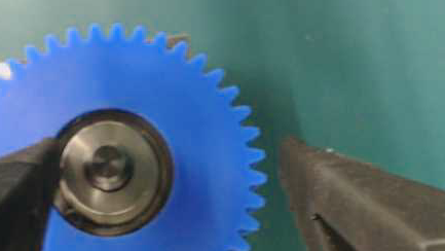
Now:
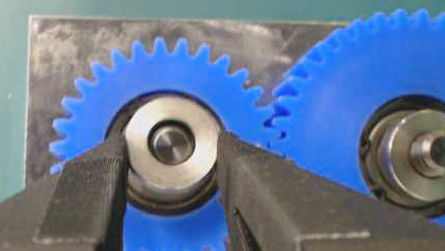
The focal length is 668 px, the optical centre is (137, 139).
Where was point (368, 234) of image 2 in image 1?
on the gripper
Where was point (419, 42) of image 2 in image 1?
[95, 56]
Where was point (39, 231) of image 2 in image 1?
on the gripper
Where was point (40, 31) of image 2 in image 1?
out of view
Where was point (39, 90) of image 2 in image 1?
out of view
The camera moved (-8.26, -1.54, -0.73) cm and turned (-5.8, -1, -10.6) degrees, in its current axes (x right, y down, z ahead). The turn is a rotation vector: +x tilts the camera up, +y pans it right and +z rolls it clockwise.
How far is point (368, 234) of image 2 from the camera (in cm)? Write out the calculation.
Match in image 1: it moves with the camera, so can't triangulate
Estimated depth ~ 8.8 cm
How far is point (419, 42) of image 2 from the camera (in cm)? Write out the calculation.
Match in image 1: (95, 56)
Lens distortion: small
With the camera's turn undone = (95, 56) rotated by (5.8, 1, 10.6) degrees = (129, -19)
Disparity in x = 129 - 419 = -290 px
Pixels from centre = 129 - 137 = -8 px
Depth = (focal length * move right - pixels from centre * move ahead) / disparity = (668 * (-8.26) - (-8) * (-0.73)) / (-290) = (-5517.68 - 5.84) / (-290) = -5523.52 / (-290) = 19.0 cm
